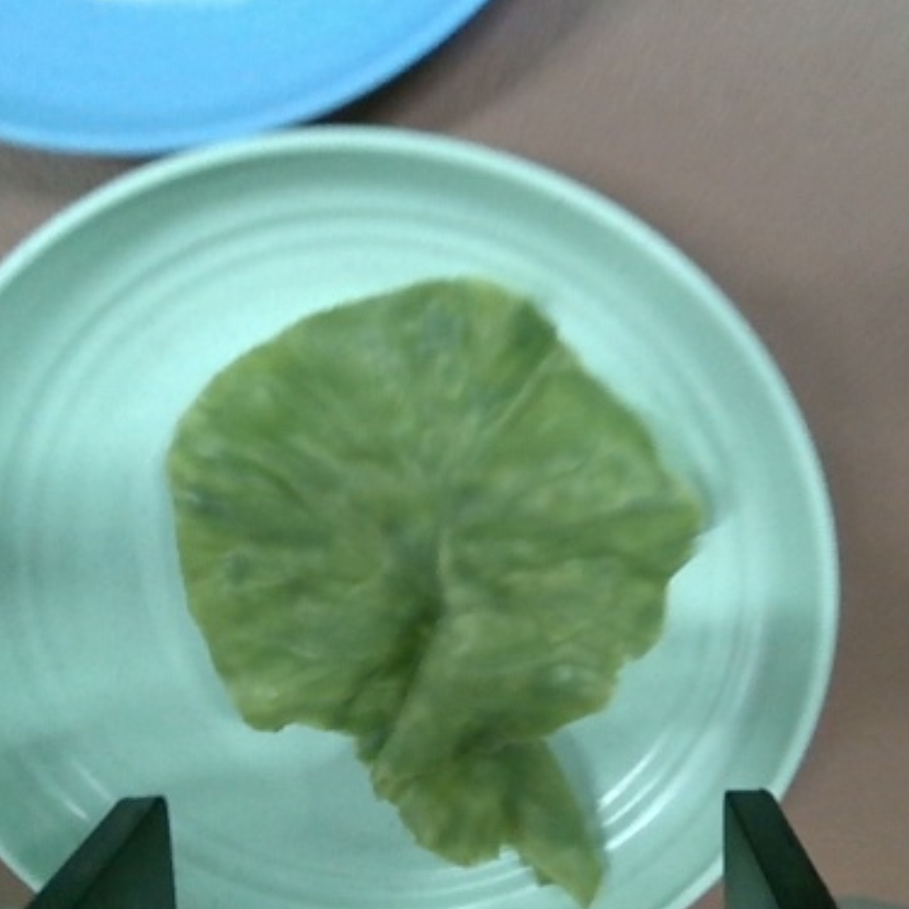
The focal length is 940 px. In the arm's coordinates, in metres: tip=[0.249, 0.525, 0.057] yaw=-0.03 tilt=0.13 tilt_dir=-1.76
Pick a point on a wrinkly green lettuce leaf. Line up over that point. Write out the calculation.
Wrinkly green lettuce leaf: pixel (435, 532)
Spot straight below the gripper: (463, 699)
Offset right in the picture ~ -0.006 m
Offset up in the picture ~ 0.035 m
Picture right, in the arm's axes = (cos(yaw), sin(yaw)) = (cos(-0.03), sin(-0.03)) = (1.000, -0.030)
Picture up, in the arm's axes = (-sin(yaw), cos(yaw)) = (0.030, 1.000)
Move = offset right * picture right + offset up * picture up = -0.006 * (1.000, -0.030) + 0.035 * (0.030, 1.000) = (-0.005, 0.035) m
New position = tip + move = (0.249, 0.525) + (-0.005, 0.035) = (0.244, 0.560) m
Distance to move = sqrt((-0.005)**2 + 0.035**2) = 0.035 m
Lined up to begin with (within 0.02 m)? 0.035 >= 0.02, so no
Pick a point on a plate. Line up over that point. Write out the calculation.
Plate: pixel (52, 665)
Spot straight below the gripper: (463, 699)
Offset right in the picture ~ -0.093 m
Offset up in the picture ~ 0.003 m
Picture right, in the arm's axes = (cos(yaw), sin(yaw)) = (cos(-0.03), sin(-0.03)) = (1.000, -0.030)
Picture up, in the arm's axes = (-sin(yaw), cos(yaw)) = (0.030, 1.000)
Move = offset right * picture right + offset up * picture up = -0.093 * (1.000, -0.030) + 0.003 * (0.030, 1.000) = (-0.093, 0.006) m
New position = tip + move = (0.249, 0.525) + (-0.093, 0.006) = (0.156, 0.531) m
Distance to move = sqrt((-0.093)**2 + 0.006**2) = 0.093 m
Lined up to begin with (within 0.02 m)? 0.093 >= 0.02, so no
